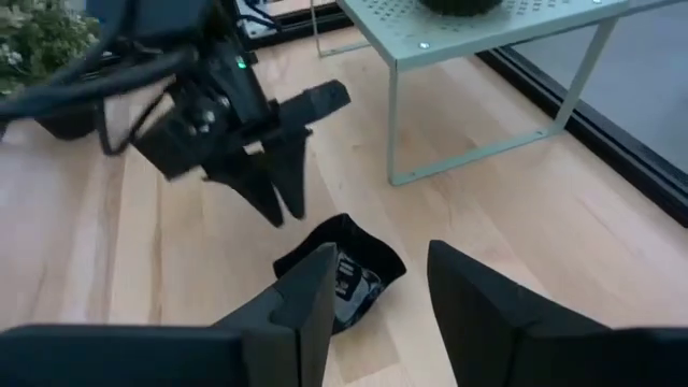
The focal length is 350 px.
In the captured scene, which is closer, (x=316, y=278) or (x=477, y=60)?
(x=316, y=278)

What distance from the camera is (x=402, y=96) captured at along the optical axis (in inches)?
19.51

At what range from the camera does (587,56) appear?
357mm

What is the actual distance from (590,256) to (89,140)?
0.634 meters

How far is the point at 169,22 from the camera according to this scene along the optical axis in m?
0.206

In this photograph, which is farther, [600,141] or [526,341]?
[600,141]

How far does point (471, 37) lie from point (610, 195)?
0.224 meters

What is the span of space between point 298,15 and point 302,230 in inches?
18.69

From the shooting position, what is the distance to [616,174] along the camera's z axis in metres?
0.373

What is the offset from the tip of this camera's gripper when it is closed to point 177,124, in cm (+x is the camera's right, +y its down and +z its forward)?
(-12.0, -6.5, 11.6)

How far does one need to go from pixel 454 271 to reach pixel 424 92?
45.3 cm

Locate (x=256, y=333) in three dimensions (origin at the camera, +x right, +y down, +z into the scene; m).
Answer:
(-0.011, 0.016, 0.041)

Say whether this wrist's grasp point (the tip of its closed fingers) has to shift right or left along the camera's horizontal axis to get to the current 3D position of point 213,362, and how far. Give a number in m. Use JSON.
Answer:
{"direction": "left", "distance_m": 0.024}

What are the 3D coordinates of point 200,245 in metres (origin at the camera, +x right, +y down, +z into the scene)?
(-0.152, 0.052, 0.362)

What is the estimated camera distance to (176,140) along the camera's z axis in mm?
231

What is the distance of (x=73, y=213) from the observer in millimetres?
406

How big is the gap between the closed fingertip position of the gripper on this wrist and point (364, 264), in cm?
20.0

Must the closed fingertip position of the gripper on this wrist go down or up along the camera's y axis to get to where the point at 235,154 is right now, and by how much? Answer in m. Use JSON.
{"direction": "up", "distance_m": 0.054}

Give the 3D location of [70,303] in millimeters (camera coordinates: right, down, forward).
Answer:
(-266, 104, 332)

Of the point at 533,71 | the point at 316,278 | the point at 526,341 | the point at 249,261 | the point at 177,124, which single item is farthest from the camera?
the point at 533,71

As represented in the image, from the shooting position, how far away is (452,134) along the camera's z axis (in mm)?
436

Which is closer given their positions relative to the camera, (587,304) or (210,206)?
(587,304)

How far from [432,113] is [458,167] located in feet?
0.332

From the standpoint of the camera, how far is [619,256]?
12.36 inches

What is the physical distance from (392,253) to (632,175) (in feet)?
0.897

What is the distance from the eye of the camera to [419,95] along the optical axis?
49.4cm

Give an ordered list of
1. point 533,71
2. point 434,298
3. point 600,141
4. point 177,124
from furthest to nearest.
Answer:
1. point 533,71
2. point 600,141
3. point 177,124
4. point 434,298
